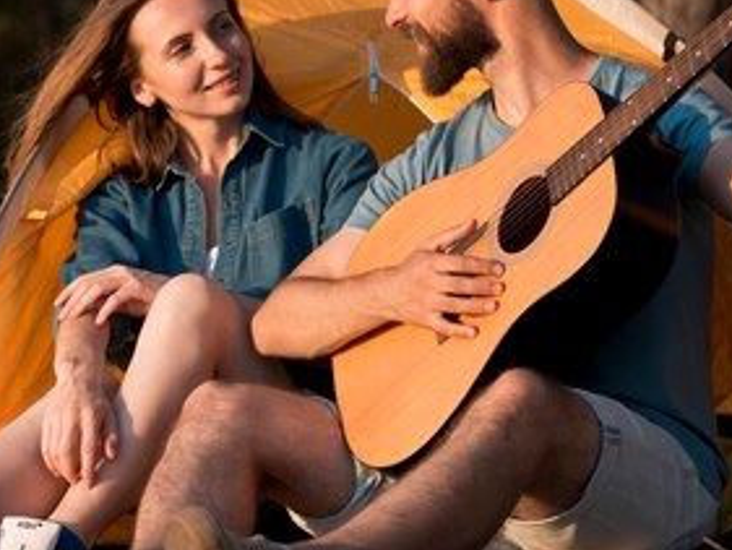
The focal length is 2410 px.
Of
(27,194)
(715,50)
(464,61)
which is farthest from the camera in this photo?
(27,194)

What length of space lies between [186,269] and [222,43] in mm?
481

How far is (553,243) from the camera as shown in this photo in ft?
13.5

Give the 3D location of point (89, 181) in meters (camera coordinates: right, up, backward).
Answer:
(-0.60, 0.20, -5.26)

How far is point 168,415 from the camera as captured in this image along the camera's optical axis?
439cm

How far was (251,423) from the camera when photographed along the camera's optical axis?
4216 mm

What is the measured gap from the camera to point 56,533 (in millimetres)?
4143

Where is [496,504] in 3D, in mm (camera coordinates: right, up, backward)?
(211, -372, -3944)

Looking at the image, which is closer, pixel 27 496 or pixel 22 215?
pixel 27 496

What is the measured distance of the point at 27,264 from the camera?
5.50 m

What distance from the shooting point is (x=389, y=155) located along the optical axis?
234 inches

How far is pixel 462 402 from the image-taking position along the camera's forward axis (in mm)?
4058

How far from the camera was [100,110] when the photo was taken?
5228 millimetres

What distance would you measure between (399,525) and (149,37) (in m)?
1.51

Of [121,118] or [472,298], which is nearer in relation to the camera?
[472,298]

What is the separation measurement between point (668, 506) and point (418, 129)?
79.6 inches

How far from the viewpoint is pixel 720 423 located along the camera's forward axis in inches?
207

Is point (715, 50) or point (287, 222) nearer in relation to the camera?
point (715, 50)

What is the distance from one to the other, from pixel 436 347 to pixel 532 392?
293mm

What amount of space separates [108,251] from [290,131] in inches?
18.1

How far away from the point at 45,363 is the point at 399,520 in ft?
5.67

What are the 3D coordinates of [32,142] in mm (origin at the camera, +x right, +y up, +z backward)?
(-748, 298, -5382)

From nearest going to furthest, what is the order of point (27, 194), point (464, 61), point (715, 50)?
point (715, 50) < point (464, 61) < point (27, 194)
